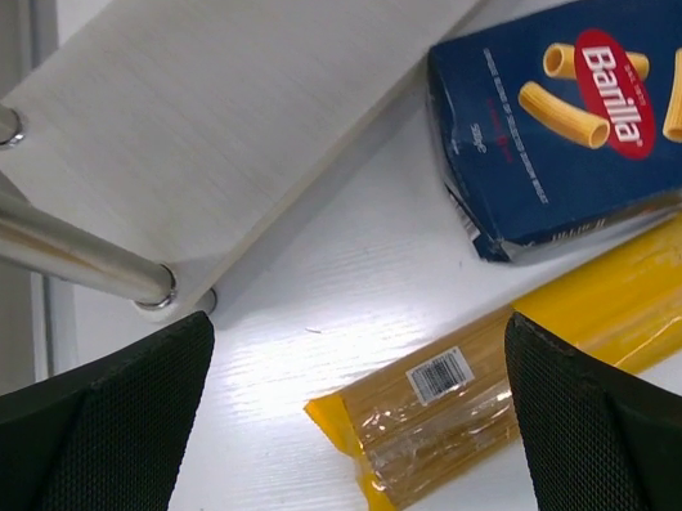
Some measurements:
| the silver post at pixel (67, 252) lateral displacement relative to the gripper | left 12.3 cm |
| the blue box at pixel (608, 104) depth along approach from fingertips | 19.1 cm |
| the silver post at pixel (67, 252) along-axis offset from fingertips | 5.3 cm |
